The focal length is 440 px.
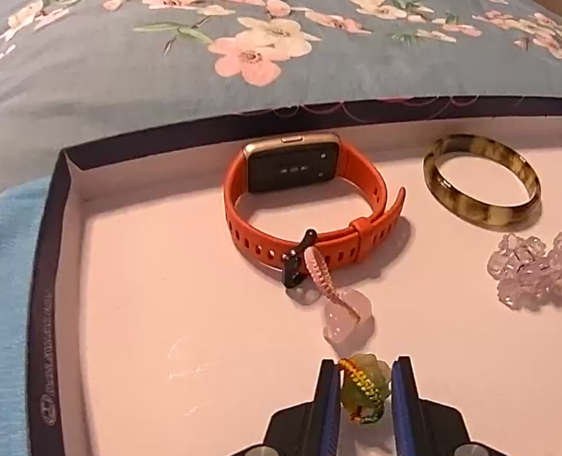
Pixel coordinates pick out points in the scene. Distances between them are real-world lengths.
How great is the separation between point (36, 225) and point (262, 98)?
0.24 metres

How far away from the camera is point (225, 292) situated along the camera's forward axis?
161 millimetres

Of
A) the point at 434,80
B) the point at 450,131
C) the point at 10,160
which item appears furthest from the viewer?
the point at 434,80

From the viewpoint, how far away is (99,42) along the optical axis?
0.41m

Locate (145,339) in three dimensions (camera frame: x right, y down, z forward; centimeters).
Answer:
(-4.9, 3.8, 14.8)

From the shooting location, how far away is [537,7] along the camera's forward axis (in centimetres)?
79.7

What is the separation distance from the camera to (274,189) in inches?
7.61

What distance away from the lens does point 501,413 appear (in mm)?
125

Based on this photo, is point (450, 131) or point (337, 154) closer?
point (337, 154)

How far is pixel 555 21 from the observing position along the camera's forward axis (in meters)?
0.74

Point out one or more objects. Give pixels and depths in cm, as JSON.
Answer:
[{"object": "white-lined tray", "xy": [126, 315], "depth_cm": 15.4}]

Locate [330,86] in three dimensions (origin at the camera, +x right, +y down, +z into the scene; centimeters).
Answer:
(4.2, -13.2, 39.6)

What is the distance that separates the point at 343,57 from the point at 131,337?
0.38m

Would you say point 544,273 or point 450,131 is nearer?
point 544,273

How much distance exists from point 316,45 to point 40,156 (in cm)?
29.6

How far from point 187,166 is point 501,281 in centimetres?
14.2

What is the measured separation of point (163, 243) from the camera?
0.18 meters

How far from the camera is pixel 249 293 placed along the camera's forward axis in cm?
16.0
